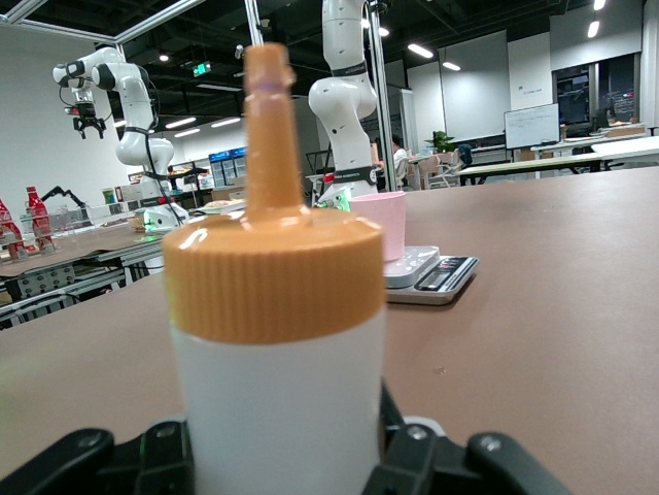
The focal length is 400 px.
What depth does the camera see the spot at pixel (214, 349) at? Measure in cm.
about 8.7 centimetres
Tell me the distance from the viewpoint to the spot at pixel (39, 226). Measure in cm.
about 149.3 centimetres
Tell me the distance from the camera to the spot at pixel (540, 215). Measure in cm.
about 85.3 centimetres
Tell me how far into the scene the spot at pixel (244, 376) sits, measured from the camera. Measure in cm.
about 8.6 centimetres
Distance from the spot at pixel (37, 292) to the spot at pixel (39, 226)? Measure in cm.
about 39.6 centimetres
